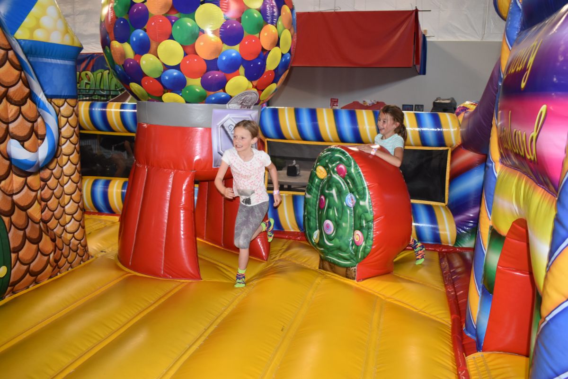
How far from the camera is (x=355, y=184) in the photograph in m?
2.29

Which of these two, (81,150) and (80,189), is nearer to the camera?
(80,189)

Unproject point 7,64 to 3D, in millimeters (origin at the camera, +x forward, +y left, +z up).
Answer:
(2012, 1177, 533)

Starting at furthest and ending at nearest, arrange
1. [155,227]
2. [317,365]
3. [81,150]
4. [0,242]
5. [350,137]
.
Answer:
[81,150], [350,137], [155,227], [0,242], [317,365]

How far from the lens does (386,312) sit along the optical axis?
82.8 inches

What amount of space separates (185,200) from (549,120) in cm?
175

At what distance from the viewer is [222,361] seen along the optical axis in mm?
1683

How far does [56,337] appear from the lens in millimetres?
1813

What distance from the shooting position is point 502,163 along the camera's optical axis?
5.70 ft

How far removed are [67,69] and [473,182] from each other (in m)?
2.36

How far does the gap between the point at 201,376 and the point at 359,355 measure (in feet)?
1.91

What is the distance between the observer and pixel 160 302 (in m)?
2.18

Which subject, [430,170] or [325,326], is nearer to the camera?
[325,326]

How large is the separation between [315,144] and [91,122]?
5.45 ft

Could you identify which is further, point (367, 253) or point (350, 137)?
point (350, 137)

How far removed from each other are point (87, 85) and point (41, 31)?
19.7ft

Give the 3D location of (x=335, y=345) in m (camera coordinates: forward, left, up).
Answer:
(1.80, -0.20, -0.59)

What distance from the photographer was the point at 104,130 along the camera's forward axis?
348 cm

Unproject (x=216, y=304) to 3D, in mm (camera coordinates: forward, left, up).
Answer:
(2156, 308, -523)

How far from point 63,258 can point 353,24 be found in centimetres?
420

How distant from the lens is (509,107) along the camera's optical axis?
1451 mm

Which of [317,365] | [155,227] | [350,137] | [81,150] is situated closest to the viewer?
[317,365]

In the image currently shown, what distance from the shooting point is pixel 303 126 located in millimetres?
3080
